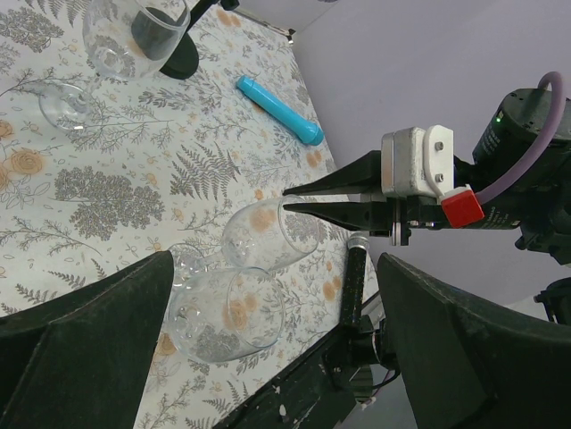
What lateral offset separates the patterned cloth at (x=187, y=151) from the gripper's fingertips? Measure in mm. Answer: 140 mm to the left
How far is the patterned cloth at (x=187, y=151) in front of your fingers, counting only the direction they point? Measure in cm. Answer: ~33.8 cm
